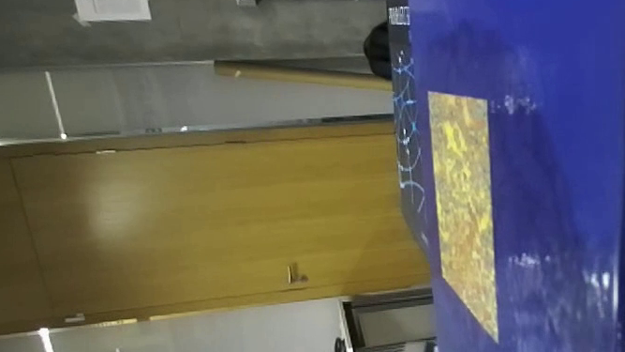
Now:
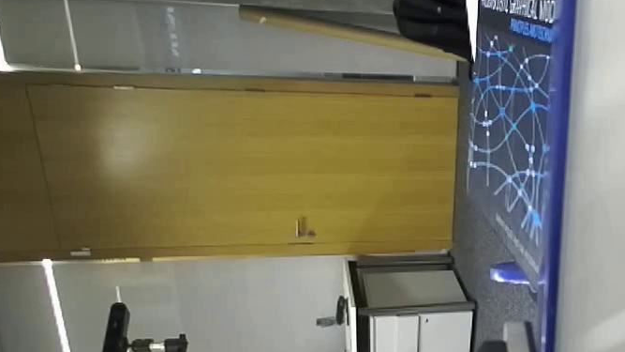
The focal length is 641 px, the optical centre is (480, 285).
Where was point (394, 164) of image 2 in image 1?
[380, 202]
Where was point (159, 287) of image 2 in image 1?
[157, 346]
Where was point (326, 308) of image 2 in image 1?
[324, 351]
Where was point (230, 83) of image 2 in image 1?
[210, 137]
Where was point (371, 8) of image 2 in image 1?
[342, 52]
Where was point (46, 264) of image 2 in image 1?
[43, 333]
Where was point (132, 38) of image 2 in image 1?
[111, 103]
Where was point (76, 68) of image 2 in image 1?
[61, 137]
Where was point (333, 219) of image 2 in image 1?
[324, 262]
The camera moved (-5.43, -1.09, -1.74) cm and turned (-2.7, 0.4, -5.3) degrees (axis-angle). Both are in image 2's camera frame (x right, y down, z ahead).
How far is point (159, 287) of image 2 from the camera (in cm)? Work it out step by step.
Match in image 1: (157, 346)
Lens distortion: small
Corrected for the turn = (157, 346) rotated by (2.7, -0.4, 5.3) degrees = (149, 286)
Shift in x = 149 - 159 = -10 px
Pixels from centre = 149 - 480 = -331 px
Depth = (focal length * move right - pixels from centre * move ahead) / shift = (641 * (-5.43) - (-331) * (-1.74)) / (-10) = (-3480.63 - 575.94) / (-10) = -4056.57 / (-10) = 405.7 cm
